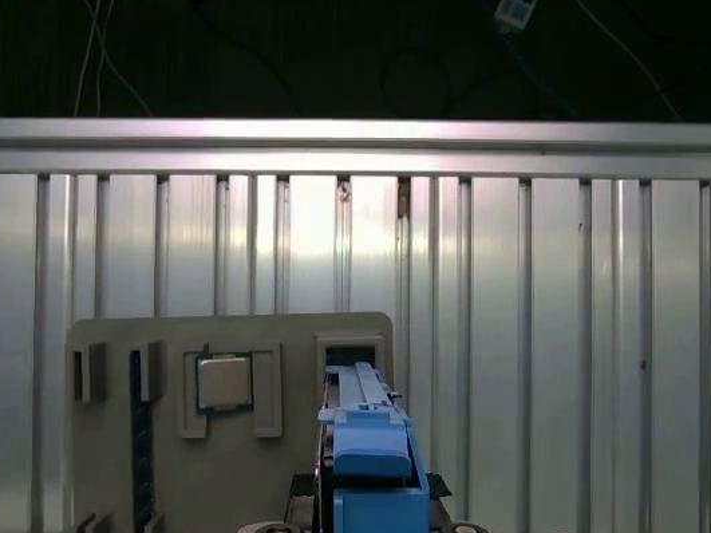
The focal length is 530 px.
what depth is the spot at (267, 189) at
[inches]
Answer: About 13.9 in.
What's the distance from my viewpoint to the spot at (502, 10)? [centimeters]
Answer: Its depth is about 121.7 cm.
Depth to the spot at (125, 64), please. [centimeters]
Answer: The depth is 118.5 cm.
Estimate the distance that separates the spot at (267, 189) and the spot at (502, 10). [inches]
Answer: approx 42.4 in
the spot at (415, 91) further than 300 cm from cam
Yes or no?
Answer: No.
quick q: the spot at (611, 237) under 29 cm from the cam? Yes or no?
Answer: No.
